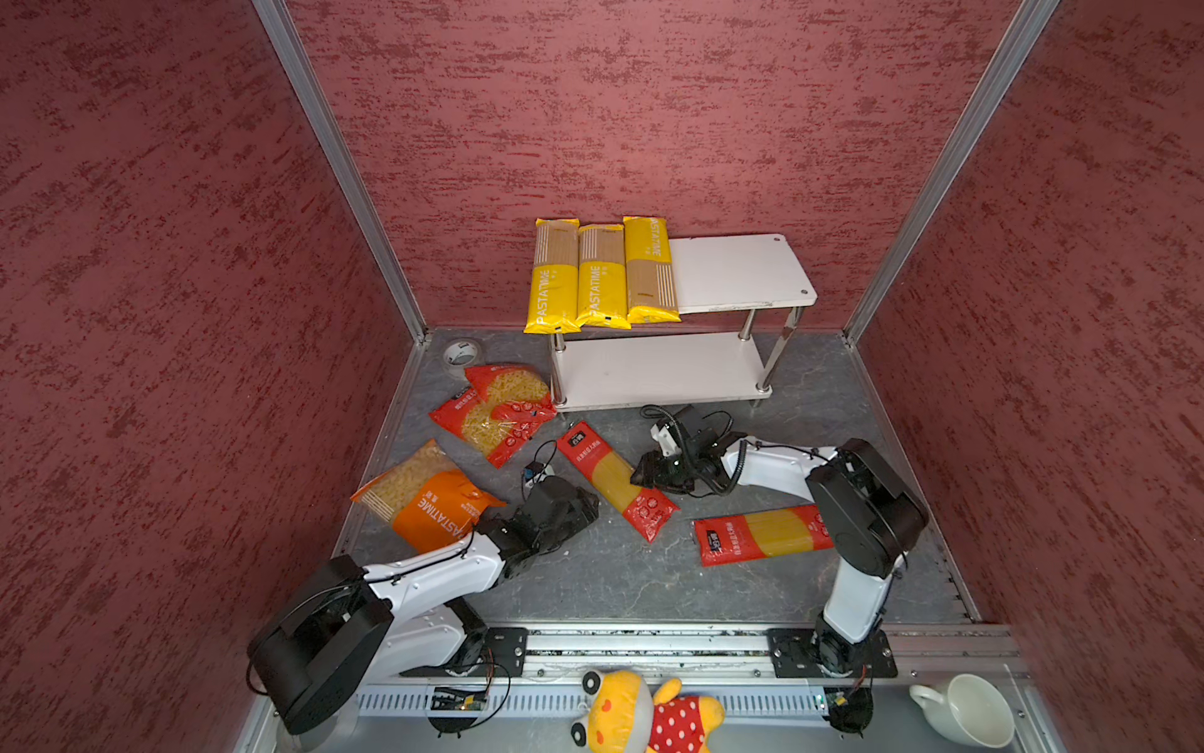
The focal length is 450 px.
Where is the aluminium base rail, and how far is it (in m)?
(523, 700), 0.715 m
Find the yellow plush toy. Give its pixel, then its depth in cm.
(622, 712), 64.2 cm
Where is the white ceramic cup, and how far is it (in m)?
(968, 710), 0.699 m
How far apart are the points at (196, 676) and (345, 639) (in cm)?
39.8
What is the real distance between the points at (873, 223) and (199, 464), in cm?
129.1
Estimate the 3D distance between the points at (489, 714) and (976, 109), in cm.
131.1
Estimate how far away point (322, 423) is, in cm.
86.2
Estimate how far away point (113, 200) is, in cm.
50.7
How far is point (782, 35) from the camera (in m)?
0.740
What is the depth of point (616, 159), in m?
0.896
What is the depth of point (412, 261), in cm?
110.3
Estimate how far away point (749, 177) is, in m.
0.926
